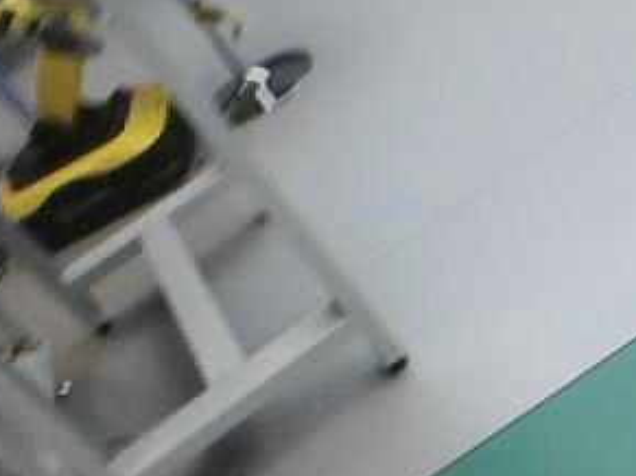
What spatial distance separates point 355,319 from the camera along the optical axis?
1.674m

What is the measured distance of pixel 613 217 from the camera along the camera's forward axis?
1.656m

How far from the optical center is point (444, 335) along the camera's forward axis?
5.429ft

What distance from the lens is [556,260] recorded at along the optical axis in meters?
1.648

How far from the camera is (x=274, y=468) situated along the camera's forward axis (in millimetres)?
1621

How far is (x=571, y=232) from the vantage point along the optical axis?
1.683m

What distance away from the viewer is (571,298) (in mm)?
1556

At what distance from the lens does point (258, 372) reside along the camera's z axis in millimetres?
1685

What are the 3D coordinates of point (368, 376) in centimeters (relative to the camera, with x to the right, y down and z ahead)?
(7.8, 21.6, 167.4)

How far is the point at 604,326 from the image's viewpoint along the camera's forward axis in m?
1.465
